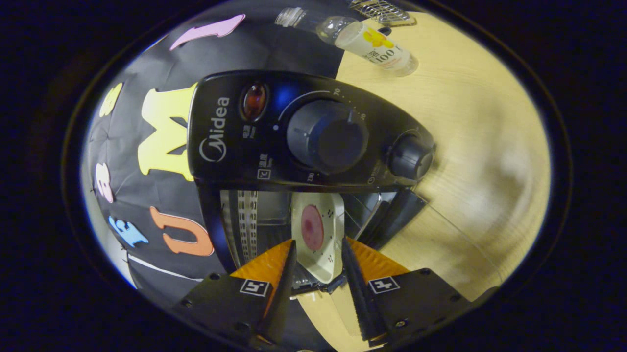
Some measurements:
Prompt: Give me the direct distance from the spot at pixel 429,172 to the spot at pixel 258,139.
A) 689 millimetres B) 166 millimetres C) 1406 millimetres D) 338 millimetres
Response: B) 166 millimetres

Prompt: Tell me the distance from the camera to the spot at pixel 359,267.
A) 123 millimetres B) 87 millimetres
Response: B) 87 millimetres

Prompt: Is the spot at pixel 258,139 or the spot at pixel 422,205 the nearer one?
A) the spot at pixel 258,139 B) the spot at pixel 422,205
Response: A) the spot at pixel 258,139

Prompt: Say which is more distant from the camera: the spot at pixel 429,172 or the spot at pixel 393,127.
A) the spot at pixel 393,127 B) the spot at pixel 429,172
Response: B) the spot at pixel 429,172

Prompt: How much depth separates the spot at pixel 321,176 from the spot at pixel 191,189?
A) 486 millimetres B) 698 millimetres C) 338 millimetres
Response: C) 338 millimetres

Prompt: What distance separates the spot at pixel 422,205 from the spot at pixel 191,189?
A) 1045 millimetres B) 1759 millimetres C) 621 millimetres
Response: C) 621 millimetres

